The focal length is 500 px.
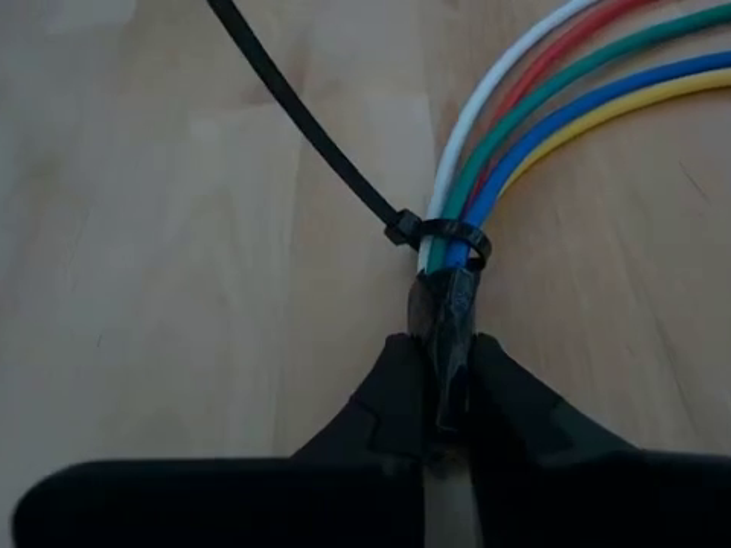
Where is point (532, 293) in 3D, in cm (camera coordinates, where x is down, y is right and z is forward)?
(0.5, 4.3, 12.7)

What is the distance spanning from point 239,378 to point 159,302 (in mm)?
37

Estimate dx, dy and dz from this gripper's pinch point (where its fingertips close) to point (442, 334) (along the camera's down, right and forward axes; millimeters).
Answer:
(-7, -1, -14)

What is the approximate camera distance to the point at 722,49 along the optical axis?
15.1 centimetres

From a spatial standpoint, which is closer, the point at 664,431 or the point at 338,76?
the point at 664,431

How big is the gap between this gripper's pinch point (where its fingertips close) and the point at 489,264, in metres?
0.04

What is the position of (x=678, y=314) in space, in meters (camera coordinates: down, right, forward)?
(0.010, 0.076, 0.116)

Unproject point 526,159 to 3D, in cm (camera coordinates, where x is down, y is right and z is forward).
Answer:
(-3.2, 4.5, 13.7)

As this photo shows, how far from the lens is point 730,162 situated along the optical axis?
135mm

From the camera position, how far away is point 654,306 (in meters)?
0.12

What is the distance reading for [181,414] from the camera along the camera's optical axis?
0.416 ft

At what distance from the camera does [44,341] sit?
14.6 centimetres

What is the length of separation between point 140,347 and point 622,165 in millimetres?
146

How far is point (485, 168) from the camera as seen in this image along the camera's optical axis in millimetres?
132

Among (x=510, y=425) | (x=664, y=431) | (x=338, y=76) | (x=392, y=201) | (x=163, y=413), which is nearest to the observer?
(x=510, y=425)

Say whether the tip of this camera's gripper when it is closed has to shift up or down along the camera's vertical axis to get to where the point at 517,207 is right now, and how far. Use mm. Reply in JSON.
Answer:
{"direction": "up", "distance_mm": 38}

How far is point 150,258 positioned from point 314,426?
77 mm

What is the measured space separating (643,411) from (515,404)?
5.3 cm

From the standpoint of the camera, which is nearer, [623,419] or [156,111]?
[623,419]

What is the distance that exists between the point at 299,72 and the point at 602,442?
0.559ft

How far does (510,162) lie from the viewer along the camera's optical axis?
129 mm

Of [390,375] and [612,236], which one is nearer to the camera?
[390,375]

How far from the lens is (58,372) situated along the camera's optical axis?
0.14 metres

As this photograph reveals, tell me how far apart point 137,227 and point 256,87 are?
2.67 inches

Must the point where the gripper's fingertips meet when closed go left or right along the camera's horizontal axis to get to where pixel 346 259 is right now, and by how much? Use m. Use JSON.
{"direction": "left", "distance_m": 0.021}

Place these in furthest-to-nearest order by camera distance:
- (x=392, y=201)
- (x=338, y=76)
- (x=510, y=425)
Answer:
(x=338, y=76) > (x=392, y=201) > (x=510, y=425)

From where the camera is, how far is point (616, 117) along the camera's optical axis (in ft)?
0.48
